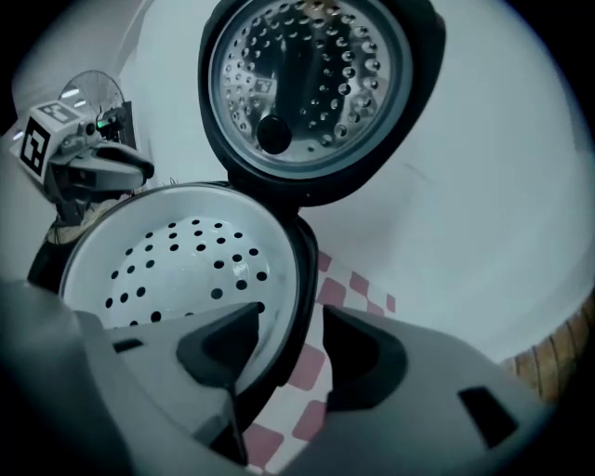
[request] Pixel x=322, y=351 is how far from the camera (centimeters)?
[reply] 23.4 centimeters
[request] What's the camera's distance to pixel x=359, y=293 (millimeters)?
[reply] 347 millimeters
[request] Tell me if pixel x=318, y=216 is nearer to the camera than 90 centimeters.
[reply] yes
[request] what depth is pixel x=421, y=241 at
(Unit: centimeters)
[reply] 25.4 centimeters
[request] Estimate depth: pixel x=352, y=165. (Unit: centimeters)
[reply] 11.7 centimeters
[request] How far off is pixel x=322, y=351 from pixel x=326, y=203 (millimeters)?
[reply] 282 millimeters
